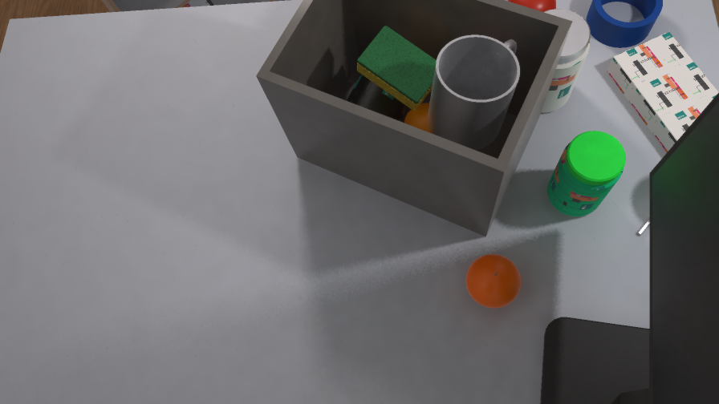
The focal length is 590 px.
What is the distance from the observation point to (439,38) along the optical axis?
77.5cm

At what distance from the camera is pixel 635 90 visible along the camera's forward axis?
819 mm

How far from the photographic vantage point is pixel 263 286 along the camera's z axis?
812mm

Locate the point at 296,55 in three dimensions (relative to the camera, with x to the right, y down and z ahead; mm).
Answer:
(-77, -180, 721)

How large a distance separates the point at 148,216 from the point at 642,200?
701mm

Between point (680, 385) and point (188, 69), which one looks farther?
point (188, 69)

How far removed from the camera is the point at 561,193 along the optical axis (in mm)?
754

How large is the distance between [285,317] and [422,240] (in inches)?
8.47

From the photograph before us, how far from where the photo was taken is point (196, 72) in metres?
0.954

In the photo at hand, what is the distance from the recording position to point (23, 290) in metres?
0.852

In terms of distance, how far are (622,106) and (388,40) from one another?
1.216 feet

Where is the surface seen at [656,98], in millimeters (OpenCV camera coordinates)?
(408, -142, 804)

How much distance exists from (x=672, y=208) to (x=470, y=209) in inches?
9.15

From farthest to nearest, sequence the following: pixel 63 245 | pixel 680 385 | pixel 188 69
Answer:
pixel 188 69
pixel 63 245
pixel 680 385

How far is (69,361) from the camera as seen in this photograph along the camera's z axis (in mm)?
807

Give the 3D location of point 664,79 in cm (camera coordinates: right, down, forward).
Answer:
(42.2, -17.0, 81.2)

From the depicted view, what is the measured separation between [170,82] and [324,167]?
307mm

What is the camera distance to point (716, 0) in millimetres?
1868

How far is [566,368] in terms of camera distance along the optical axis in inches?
28.34

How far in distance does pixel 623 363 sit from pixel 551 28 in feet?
1.346

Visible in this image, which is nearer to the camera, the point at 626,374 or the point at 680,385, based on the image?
the point at 680,385

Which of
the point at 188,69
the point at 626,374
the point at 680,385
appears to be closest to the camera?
the point at 680,385
